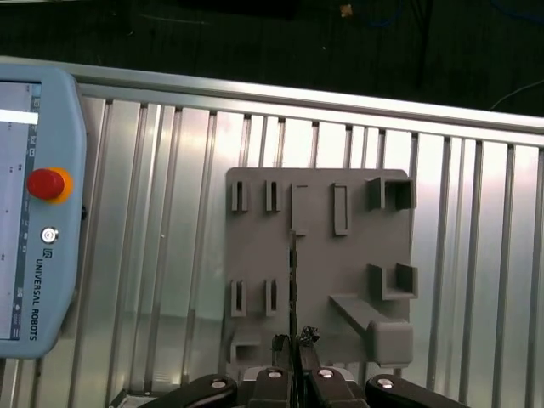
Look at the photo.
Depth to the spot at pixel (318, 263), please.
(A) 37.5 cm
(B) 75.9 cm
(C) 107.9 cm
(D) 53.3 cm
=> A
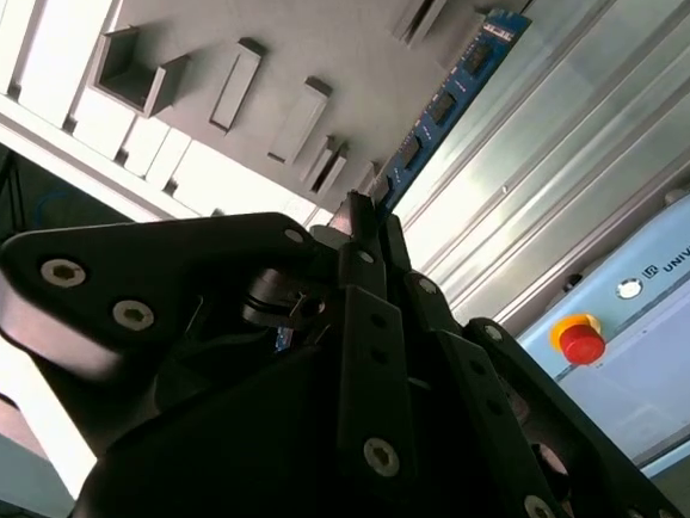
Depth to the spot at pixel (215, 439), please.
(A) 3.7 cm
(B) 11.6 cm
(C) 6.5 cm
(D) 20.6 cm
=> C
